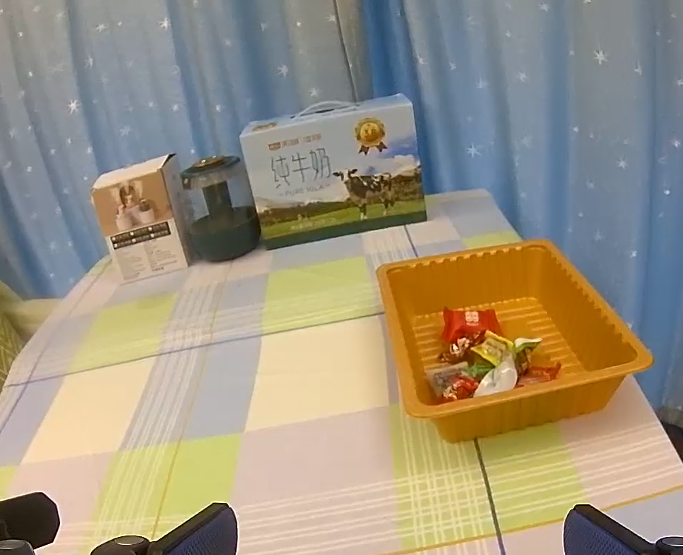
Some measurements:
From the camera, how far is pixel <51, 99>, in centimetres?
118.2 centimetres
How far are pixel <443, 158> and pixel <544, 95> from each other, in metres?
0.229 metres
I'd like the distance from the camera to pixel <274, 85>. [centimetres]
111.2 centimetres
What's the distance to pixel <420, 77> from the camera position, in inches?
37.0 inches
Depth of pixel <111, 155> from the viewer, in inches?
49.1 inches
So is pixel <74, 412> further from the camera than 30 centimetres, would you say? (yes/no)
yes
